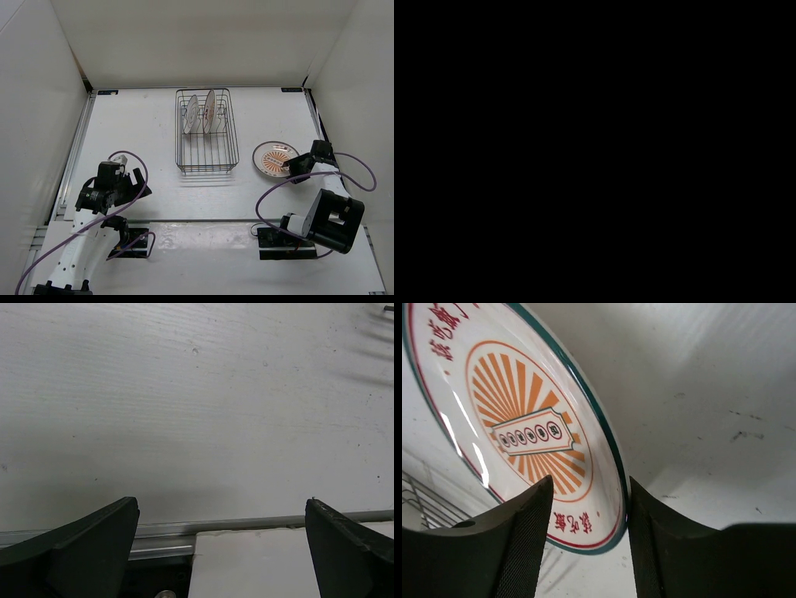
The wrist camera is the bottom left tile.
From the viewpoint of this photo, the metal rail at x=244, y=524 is 27.6 centimetres away.
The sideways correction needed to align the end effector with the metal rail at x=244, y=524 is 1.8 centimetres right.
